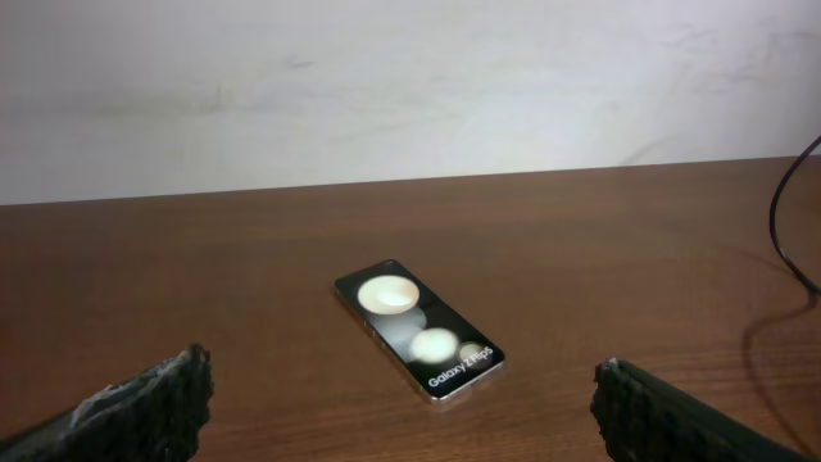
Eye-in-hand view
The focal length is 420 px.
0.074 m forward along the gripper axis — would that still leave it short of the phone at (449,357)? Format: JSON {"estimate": true}
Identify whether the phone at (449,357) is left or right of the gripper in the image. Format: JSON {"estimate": "right"}
